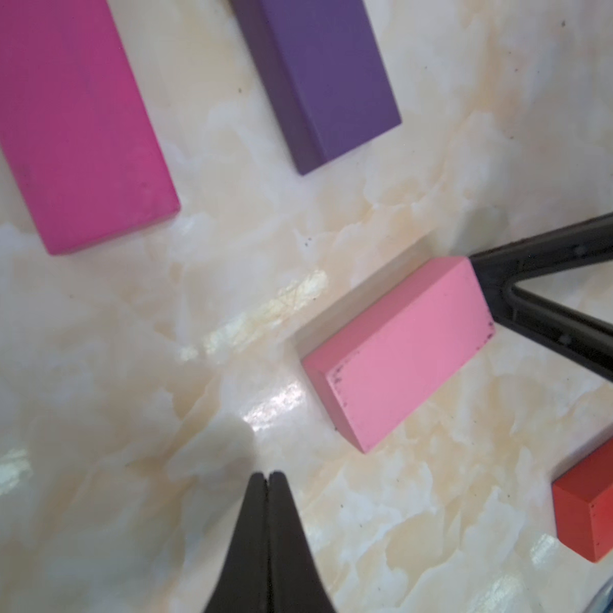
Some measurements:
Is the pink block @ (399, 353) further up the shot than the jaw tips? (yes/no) Yes
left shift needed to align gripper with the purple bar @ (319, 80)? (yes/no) No
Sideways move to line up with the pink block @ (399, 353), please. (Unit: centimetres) Right: 3.7 centimetres
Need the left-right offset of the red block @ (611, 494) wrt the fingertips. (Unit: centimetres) Right: 14.7 centimetres
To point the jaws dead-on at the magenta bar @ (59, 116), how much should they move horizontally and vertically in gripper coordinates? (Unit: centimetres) Left: 4.1 centimetres / up: 8.8 centimetres
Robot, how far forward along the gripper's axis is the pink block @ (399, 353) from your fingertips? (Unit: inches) 0.7 inches
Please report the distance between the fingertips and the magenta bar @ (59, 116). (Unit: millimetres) 98 millimetres
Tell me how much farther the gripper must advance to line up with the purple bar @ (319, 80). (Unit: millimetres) 37 millimetres
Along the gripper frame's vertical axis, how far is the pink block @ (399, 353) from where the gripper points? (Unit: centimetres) Up: 3.1 centimetres
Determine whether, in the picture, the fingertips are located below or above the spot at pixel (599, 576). Above
